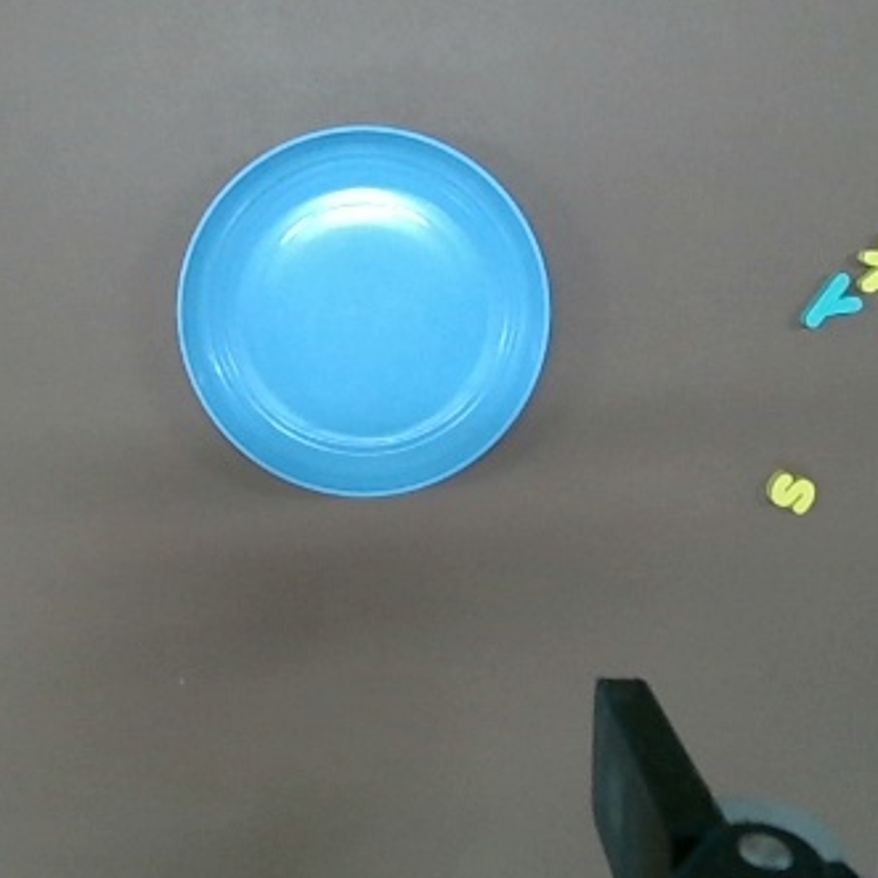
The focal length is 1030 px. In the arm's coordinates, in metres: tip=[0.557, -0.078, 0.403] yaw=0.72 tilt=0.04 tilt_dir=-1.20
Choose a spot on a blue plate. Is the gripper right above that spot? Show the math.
Blue plate: pixel (364, 290)
Going straight down, the gripper lands at: (350, 335)
Error right in the image: about 0.008 m
Error up in the image: about 0.025 m
Image right, in the arm's axes = (cos(yaw), sin(yaw)) = (cos(0.72), sin(0.72)) = (0.752, 0.659)
Image up, in the arm's axes = (-sin(yaw), cos(yaw)) = (-0.659, 0.752)
Move = error right * image right + error up * image up = 0.008 * (0.752, 0.659) + 0.025 * (-0.659, 0.752) = (-0.010, 0.024) m
Target = tip + move = (0.557, -0.078) + (-0.010, 0.024) = (0.547, -0.054) m
Length of the move = sqrt((-0.010)^2 + 0.024^2) = 0.026 m
Lined up (within 0.02 m)? 0.026 >= 0.02, so no
